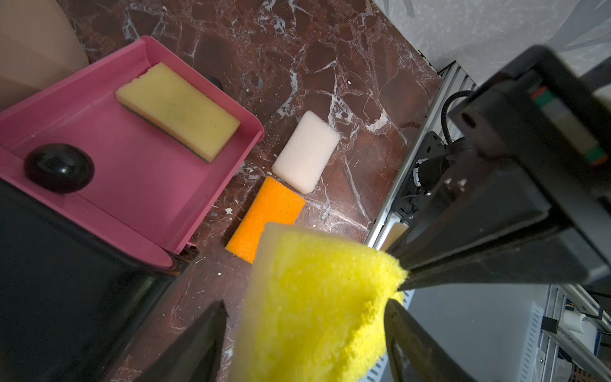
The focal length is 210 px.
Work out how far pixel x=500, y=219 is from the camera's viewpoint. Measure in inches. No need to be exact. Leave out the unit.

3

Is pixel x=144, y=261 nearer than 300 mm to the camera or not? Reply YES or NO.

YES

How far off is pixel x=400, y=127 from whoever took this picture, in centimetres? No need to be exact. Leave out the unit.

45

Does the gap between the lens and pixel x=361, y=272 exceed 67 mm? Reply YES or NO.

YES

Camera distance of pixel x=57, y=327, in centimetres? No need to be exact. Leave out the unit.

11

